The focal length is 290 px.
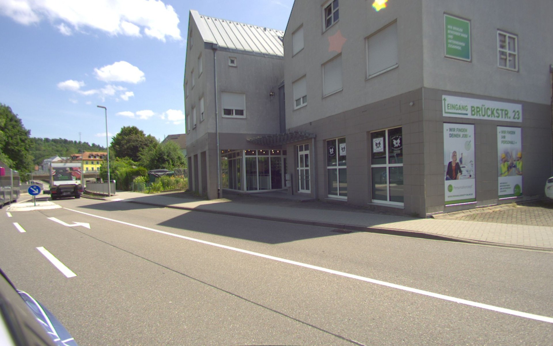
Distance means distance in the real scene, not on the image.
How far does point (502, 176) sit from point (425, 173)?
3.76 metres

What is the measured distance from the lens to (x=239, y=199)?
53.6ft

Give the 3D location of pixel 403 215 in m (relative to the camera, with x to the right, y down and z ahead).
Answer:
(4.06, 1.31, 8.86)

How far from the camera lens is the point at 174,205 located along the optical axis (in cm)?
1543

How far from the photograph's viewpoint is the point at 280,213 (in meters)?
10.4

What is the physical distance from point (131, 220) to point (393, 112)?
10.0 m

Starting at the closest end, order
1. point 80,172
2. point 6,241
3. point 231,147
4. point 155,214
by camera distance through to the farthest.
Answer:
point 6,241 → point 155,214 → point 231,147 → point 80,172

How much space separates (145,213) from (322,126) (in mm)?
8984

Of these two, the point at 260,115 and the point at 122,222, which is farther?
the point at 260,115

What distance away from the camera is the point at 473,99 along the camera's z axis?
9.10m

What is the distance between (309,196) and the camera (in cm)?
1402

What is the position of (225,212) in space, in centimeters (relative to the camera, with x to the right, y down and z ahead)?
(-191, 160, 1162)

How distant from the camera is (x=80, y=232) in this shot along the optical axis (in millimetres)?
8493

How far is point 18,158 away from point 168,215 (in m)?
65.2

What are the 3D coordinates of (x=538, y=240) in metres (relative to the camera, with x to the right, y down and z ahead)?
(5.27, 1.31, 5.70)

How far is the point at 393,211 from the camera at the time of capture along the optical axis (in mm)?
9361

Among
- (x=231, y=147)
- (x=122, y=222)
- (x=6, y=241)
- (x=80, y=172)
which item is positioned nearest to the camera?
(x=6, y=241)

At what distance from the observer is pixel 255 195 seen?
1699 centimetres

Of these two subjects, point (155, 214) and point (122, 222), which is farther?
point (155, 214)

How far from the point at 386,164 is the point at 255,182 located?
11485 millimetres

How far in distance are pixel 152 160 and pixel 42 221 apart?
30.7 meters

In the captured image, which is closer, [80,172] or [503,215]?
[503,215]

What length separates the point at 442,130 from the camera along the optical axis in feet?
27.8
